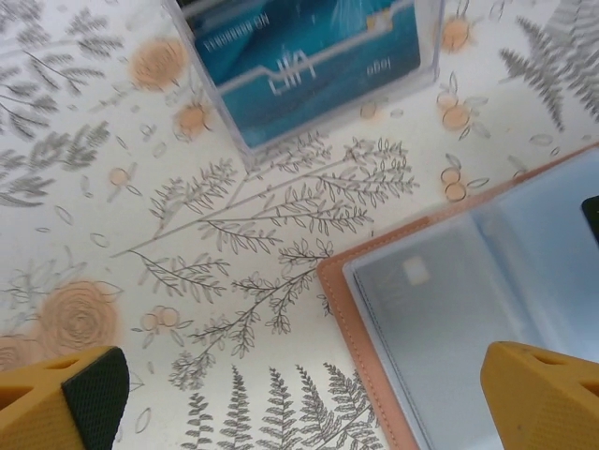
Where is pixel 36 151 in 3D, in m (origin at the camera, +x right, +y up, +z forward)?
(-0.141, 0.040, 0.199)

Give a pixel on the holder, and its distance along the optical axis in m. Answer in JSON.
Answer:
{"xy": [374, 366], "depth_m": 0.163}

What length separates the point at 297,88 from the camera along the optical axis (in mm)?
163

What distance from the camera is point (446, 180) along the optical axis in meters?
0.177

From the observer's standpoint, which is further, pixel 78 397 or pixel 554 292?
pixel 554 292

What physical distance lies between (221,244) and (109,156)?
0.078m

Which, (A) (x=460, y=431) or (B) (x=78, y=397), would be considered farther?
(A) (x=460, y=431)

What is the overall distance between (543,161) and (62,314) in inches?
9.79

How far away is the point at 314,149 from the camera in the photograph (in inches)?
7.26

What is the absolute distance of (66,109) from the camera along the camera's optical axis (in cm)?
20.0

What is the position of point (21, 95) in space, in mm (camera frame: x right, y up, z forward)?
(-153, 73, 204)

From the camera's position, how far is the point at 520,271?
15.9 cm

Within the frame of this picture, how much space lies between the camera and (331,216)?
180mm

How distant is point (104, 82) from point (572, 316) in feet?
0.836

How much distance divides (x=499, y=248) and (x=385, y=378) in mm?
76

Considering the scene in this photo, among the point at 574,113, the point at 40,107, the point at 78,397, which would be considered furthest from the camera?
the point at 40,107

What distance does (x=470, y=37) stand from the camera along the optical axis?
18.4 cm

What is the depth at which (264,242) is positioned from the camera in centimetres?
18.1
